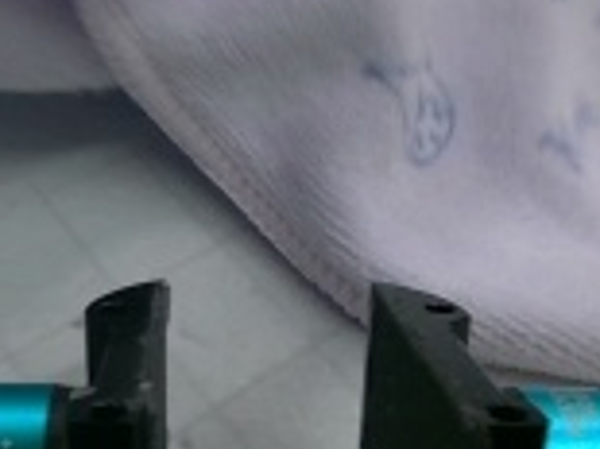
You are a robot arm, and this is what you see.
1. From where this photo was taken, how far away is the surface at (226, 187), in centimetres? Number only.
14.3
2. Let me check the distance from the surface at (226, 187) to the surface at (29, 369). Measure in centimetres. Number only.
4.6
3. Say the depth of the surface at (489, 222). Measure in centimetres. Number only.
14.9
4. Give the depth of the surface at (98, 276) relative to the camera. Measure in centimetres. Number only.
13.0
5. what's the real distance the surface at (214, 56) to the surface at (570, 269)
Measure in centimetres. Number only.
6.4
